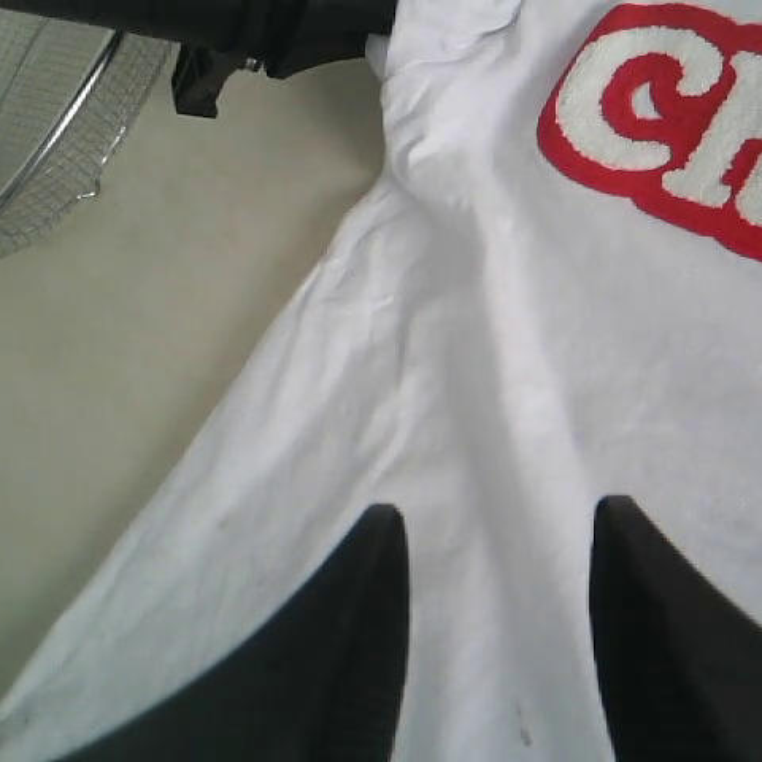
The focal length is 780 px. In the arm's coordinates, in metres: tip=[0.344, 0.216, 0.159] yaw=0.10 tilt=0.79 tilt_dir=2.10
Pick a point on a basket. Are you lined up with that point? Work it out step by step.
Basket: pixel (51, 129)
Where the gripper would land if lowered vertically: (671, 603)
Error right in the picture ≈ -0.299 m
Error up in the picture ≈ 0.234 m
Picture right, in the arm's axes = (cos(yaw), sin(yaw)) = (cos(0.10), sin(0.10)) = (0.995, 0.100)
Picture up, in the arm's axes = (-sin(yaw), cos(yaw)) = (-0.100, 0.995)
Move = error right * picture right + error up * picture up = -0.299 * (0.995, 0.100) + 0.234 * (-0.100, 0.995) = (-0.321, 0.203) m
New position = tip + move = (0.344, 0.216) + (-0.321, 0.203) = (0.023, 0.419) m
Distance to move = sqrt((-0.321)^2 + 0.203^2) = 0.380 m
Lined up (within 0.02 m)? 0.380 >= 0.02, so no
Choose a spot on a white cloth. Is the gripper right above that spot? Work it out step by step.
White cloth: pixel (511, 399)
Where the gripper would land if lowered vertically: (671, 603)
Error right in the picture ≈ -0.055 m
Error up in the picture ≈ 0.074 m
Picture right, in the arm's axes = (cos(yaw), sin(yaw)) = (cos(0.10), sin(0.10)) = (0.995, 0.100)
Picture up, in the arm's axes = (-sin(yaw), cos(yaw)) = (-0.100, 0.995)
Move = error right * picture right + error up * picture up = -0.055 * (0.995, 0.100) + 0.074 * (-0.100, 0.995) = (-0.062, 0.068) m
New position = tip + move = (0.344, 0.216) + (-0.062, 0.068) = (0.282, 0.284) m
Distance to move = sqrt((-0.062)^2 + 0.068^2) = 0.092 m
Lined up (within 0.02 m)? 0.092 >= 0.02, so no
